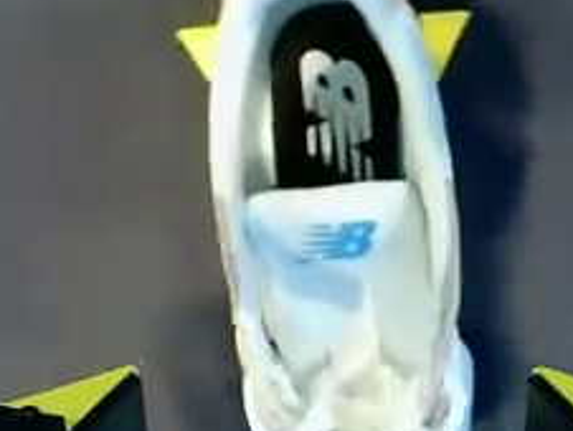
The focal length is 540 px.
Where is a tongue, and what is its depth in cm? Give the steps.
Position in the image: (346, 282)
Edges: (260, 286), (429, 270)
Span in pixels = √((429 − 260)² + (286 − 270)²) = 170 px
Real span ≈ 5.5 cm
Distance from the camera = focal length × real span ÷ span in pixels = 540 × 5.5 ÷ 170 = 17.5 cm
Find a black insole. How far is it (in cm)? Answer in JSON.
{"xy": [333, 97], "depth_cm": 22.4}
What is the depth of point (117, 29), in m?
0.26
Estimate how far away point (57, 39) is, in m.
0.27
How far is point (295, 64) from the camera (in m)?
0.23
